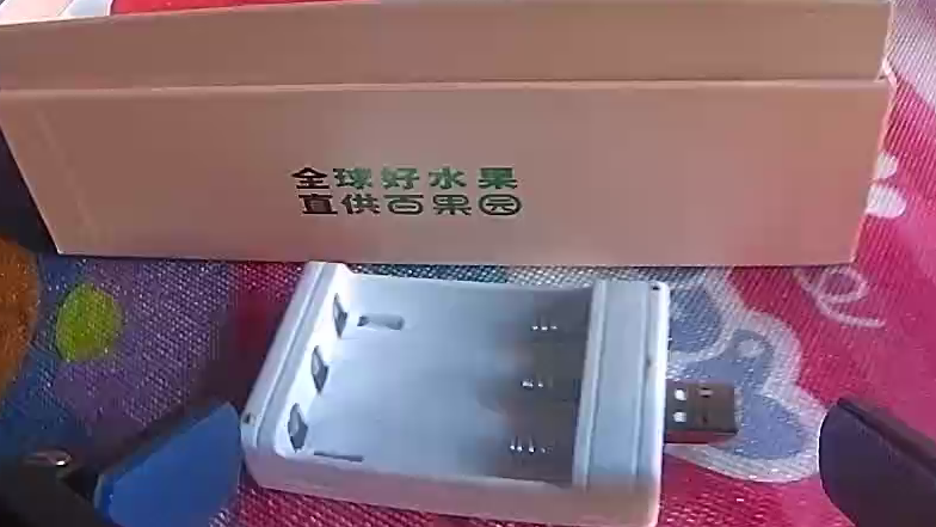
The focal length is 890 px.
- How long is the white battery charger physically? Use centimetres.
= 9.1
